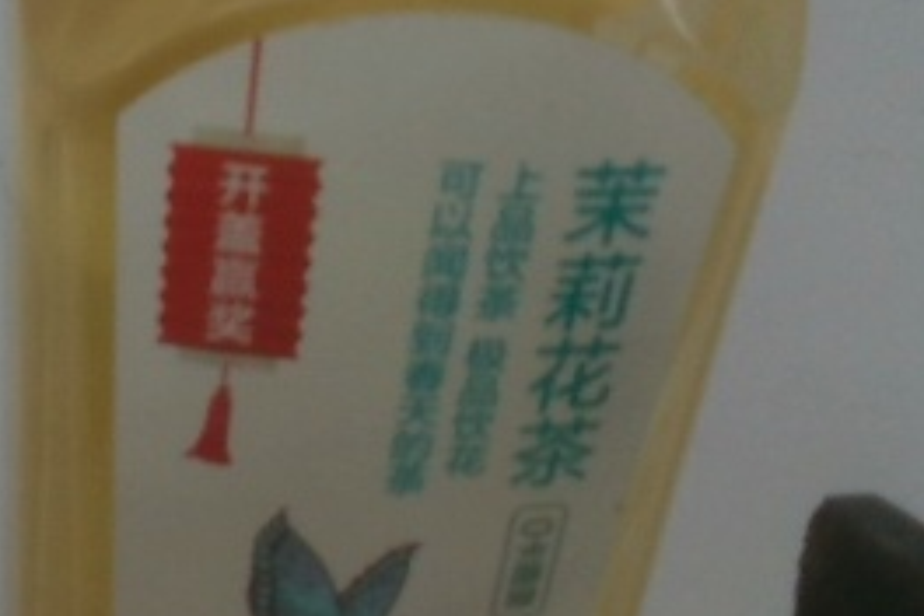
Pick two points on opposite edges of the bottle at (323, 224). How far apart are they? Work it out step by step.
True size ≈ 15.1 cm
Edges: (19, 224), (750, 224)
Size in pixels = 750 - 19 = 731 px
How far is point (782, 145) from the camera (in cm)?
36.1
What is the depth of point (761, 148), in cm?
35.8
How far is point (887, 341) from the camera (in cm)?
30.1
